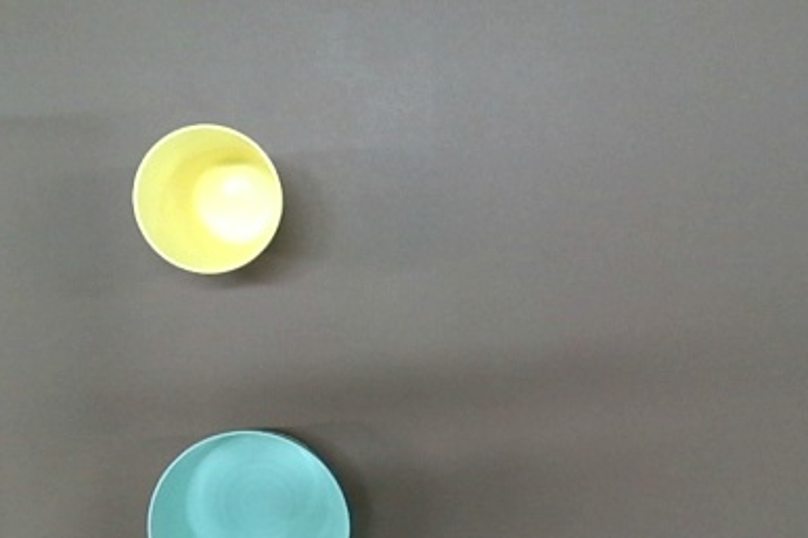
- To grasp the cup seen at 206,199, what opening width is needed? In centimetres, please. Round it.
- approx. 8 cm
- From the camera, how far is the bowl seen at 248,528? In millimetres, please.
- approx. 518 mm
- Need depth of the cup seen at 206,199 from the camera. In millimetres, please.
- approx. 487 mm
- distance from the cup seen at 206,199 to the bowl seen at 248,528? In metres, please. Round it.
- approx. 0.21 m
